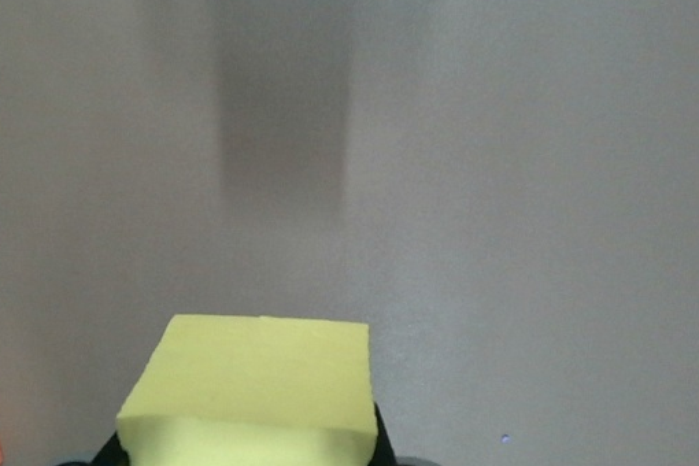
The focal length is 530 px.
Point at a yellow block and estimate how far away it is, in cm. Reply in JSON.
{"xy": [248, 429], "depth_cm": 12.2}
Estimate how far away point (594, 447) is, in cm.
31.9
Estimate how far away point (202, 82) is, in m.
0.290
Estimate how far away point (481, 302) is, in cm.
30.3
